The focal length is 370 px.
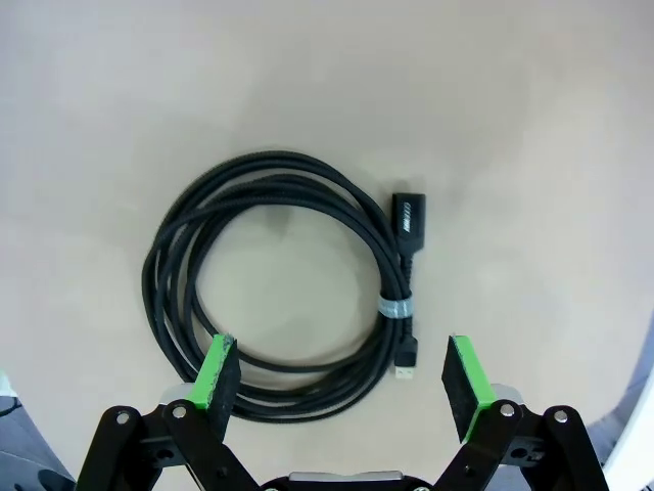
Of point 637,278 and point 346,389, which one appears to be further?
point 637,278

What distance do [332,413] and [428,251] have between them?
0.122 metres

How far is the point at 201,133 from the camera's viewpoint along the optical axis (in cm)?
17.1

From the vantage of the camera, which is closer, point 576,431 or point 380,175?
point 576,431

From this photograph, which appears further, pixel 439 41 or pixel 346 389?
pixel 346 389

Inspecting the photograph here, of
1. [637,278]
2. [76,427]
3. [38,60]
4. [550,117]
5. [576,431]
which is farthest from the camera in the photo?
[637,278]

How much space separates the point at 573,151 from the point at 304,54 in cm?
18.4

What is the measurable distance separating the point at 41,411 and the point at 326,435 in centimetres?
23.2

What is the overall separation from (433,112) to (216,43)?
11.9cm

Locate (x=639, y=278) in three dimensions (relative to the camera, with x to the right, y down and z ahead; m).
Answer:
(0.286, 0.023, 0.254)

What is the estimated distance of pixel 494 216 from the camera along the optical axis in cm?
21.0

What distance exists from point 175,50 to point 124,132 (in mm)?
49

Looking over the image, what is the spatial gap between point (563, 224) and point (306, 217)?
17.7 cm

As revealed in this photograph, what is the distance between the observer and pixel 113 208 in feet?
0.576

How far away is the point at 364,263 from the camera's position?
20.8cm

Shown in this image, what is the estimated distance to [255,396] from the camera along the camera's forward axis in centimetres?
21.9

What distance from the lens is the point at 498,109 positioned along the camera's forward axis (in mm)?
188

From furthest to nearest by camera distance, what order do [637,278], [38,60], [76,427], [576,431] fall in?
1. [637,278]
2. [76,427]
3. [38,60]
4. [576,431]

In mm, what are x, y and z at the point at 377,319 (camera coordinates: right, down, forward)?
(29, 39, 215)

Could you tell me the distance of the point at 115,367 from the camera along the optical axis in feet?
0.681

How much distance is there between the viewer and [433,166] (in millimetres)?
195

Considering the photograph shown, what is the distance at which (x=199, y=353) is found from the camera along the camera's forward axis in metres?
0.204

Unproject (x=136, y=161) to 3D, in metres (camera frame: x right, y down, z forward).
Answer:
(-0.100, -0.048, 0.170)
